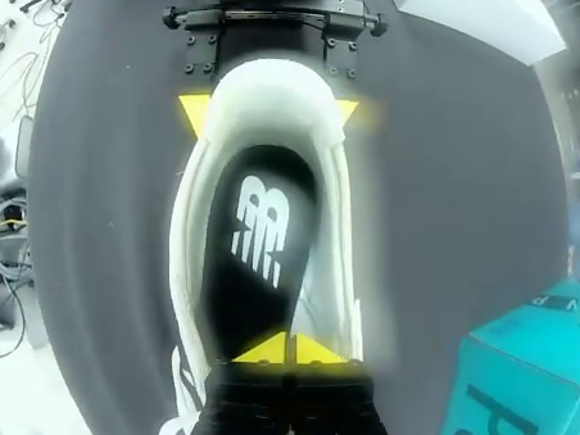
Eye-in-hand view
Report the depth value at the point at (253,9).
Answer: The point at (253,9) sits about 13.5 centimetres away.
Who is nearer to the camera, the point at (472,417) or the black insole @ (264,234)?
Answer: The black insole @ (264,234) is closer to the camera.
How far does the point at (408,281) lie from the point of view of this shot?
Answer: It's 20.8 centimetres away.
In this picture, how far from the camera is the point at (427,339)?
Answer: About 21.1 centimetres.
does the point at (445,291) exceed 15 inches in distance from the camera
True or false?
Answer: false
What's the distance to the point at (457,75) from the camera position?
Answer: It's about 22.9 centimetres away.
